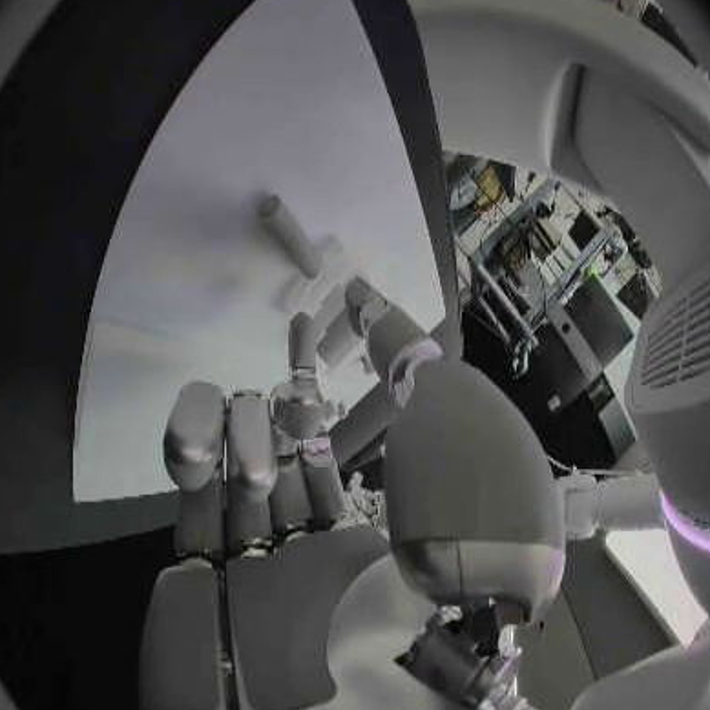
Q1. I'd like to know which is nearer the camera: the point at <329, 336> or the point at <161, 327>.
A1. the point at <161, 327>

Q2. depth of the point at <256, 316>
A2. approx. 16.3 centimeters

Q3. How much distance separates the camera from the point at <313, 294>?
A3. approx. 17.3 centimeters

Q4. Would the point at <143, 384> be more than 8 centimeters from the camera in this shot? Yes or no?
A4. yes

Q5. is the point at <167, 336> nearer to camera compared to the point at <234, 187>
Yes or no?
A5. no

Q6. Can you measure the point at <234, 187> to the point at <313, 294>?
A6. approx. 8.3 centimeters

